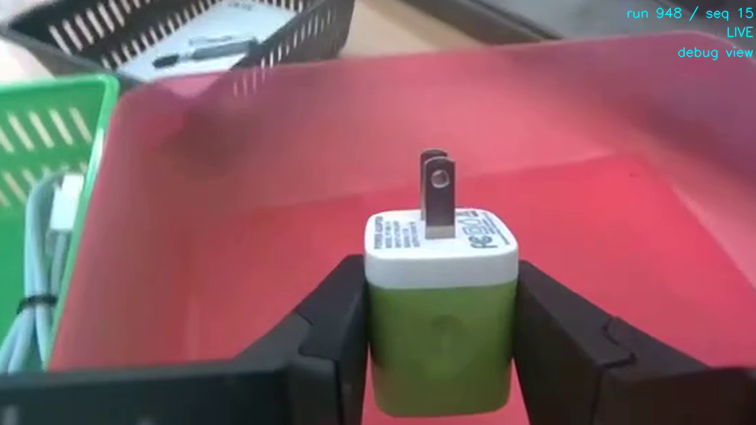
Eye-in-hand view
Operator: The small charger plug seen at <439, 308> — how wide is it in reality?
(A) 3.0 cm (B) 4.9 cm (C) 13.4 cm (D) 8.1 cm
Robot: A
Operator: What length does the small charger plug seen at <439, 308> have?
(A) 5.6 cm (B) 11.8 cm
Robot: A
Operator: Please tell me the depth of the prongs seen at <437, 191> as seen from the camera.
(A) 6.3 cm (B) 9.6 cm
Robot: B
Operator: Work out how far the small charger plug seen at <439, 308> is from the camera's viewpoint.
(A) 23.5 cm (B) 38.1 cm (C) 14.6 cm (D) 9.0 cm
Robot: D
